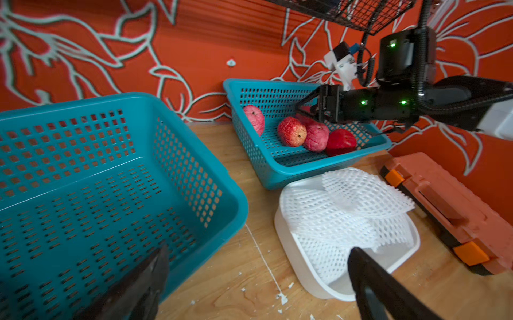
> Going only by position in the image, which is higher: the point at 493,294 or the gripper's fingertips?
In the image, the gripper's fingertips appear higher than the point at 493,294.
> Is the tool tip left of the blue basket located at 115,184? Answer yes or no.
no
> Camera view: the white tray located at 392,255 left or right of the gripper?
Easy: right.
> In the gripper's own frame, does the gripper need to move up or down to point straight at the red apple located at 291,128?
In gripper coordinates, the vertical direction toward the red apple located at 291,128 is down.
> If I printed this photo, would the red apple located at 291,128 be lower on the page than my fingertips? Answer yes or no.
No.
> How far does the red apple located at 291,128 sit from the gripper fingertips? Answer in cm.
Something like 36.4 cm.
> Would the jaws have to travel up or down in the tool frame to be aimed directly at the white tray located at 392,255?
For pointing at the white tray located at 392,255, the required vertical shift in the gripper's frame is down.
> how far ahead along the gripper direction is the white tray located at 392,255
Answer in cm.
Still 11.8 cm.
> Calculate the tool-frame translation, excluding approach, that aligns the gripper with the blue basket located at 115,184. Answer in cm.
Move 22.8 cm to the left and 8.0 cm down.
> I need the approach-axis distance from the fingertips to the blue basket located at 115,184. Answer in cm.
17.1 cm.
